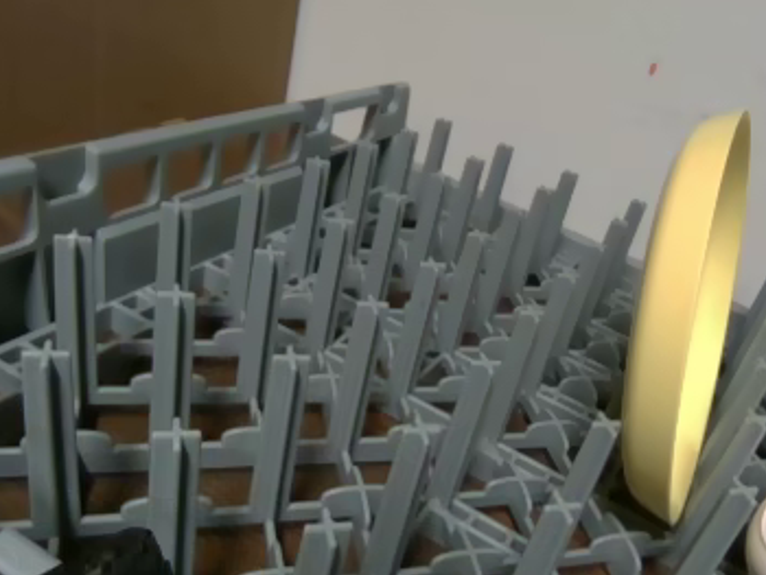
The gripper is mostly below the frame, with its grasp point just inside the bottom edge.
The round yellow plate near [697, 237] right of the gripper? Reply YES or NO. YES
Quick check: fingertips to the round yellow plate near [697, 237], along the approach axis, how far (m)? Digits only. 0.161
